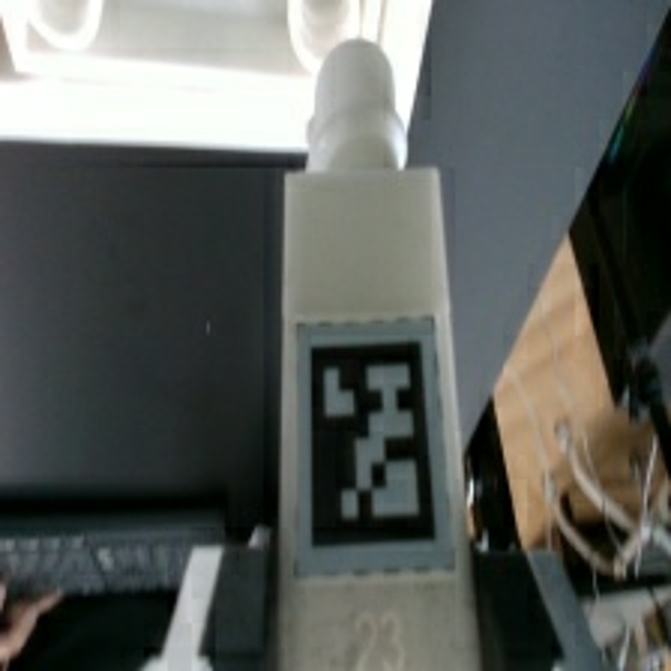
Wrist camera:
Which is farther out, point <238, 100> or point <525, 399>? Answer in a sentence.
Point <525, 399> lies farther out.

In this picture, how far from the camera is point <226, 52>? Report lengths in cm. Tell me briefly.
22.7 centimetres or so.

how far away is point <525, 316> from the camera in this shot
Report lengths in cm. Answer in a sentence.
Its depth is about 40.9 centimetres.

